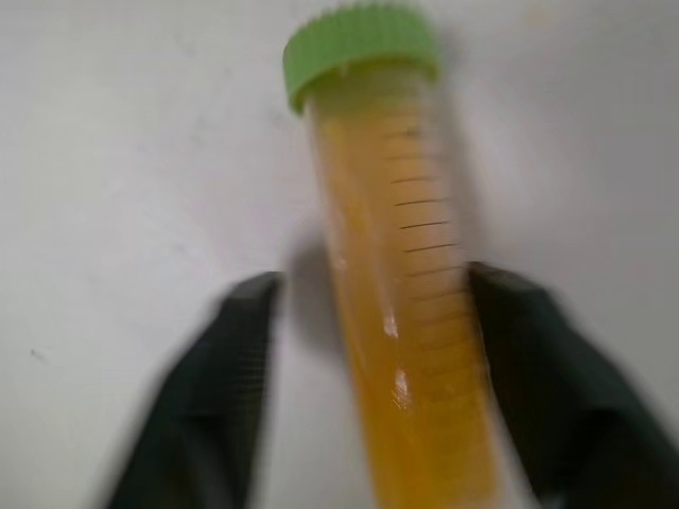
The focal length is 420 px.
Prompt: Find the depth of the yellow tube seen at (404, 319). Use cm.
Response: Roughly 8.7 centimetres from the viewpoint.

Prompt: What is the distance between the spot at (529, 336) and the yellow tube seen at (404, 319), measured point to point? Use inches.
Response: Somewhere around 1.0 inches.

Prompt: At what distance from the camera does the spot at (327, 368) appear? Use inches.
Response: Roughly 4.0 inches.

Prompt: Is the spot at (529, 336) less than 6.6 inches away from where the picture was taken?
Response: Yes

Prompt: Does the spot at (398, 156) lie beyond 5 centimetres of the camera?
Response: Yes

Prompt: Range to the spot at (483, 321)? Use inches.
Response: About 3.5 inches from the camera.

